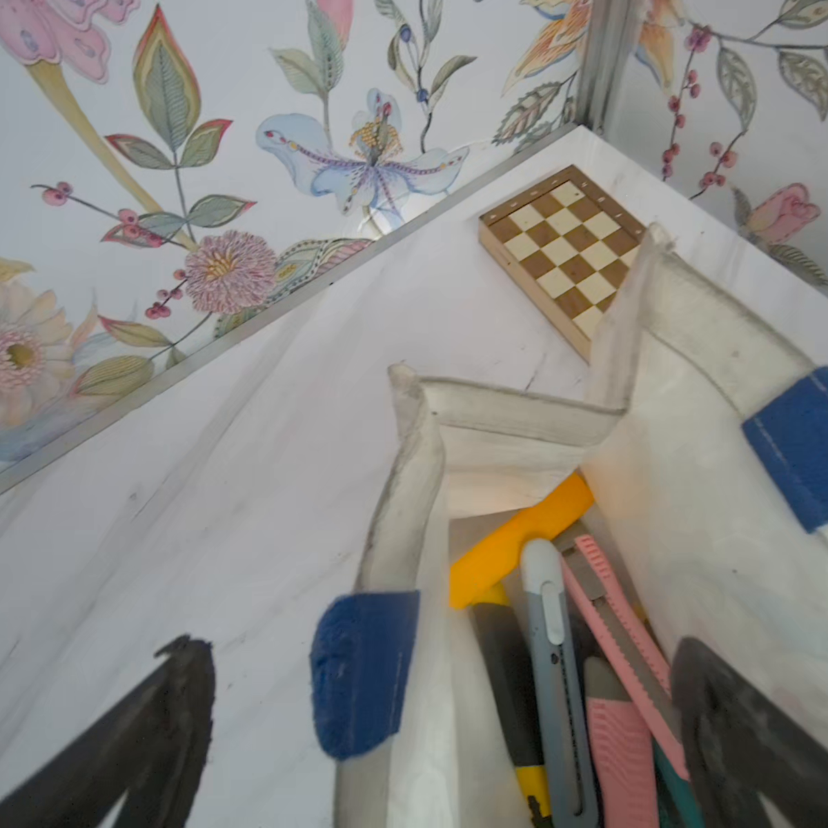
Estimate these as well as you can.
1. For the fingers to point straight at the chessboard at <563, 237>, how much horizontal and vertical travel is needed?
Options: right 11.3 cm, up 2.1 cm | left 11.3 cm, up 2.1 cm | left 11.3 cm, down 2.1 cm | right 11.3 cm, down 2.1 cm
right 11.3 cm, up 2.1 cm
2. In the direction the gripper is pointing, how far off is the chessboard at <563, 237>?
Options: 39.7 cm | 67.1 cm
39.7 cm
